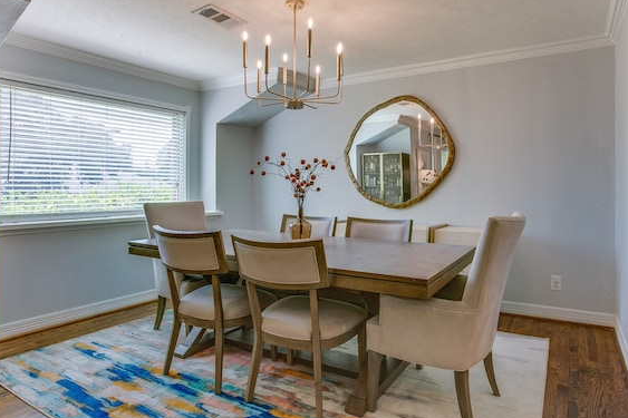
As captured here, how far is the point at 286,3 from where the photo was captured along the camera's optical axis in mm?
2586

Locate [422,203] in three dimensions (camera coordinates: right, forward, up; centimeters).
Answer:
(108, 398, 6)

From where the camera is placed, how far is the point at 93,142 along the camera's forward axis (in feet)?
12.5

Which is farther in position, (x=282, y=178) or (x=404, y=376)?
(x=282, y=178)

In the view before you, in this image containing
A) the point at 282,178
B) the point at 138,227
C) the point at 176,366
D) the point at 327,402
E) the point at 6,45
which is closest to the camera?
the point at 327,402

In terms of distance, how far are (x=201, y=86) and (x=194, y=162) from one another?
90cm

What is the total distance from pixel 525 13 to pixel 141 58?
326cm

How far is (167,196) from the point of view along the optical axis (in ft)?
14.9

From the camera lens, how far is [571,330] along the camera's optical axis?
122 inches

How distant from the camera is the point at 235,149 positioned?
16.4 ft

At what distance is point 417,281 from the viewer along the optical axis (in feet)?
5.42

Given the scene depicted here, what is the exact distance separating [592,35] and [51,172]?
4.55 metres

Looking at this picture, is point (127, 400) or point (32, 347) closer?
point (127, 400)

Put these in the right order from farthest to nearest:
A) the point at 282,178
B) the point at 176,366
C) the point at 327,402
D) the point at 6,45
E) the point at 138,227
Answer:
the point at 282,178, the point at 138,227, the point at 6,45, the point at 176,366, the point at 327,402

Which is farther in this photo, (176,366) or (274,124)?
(274,124)

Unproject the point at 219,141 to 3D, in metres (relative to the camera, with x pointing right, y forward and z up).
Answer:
(-1.11, 4.77, 0.80)

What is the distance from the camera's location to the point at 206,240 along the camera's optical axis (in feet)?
7.06

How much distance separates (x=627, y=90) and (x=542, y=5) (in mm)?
778

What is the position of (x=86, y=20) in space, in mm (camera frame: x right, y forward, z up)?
(-1631, 2942, 1354)

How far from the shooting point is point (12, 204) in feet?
10.7

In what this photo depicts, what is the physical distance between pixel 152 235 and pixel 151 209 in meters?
0.21

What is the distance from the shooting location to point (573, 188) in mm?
3240

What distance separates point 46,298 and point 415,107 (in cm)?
370
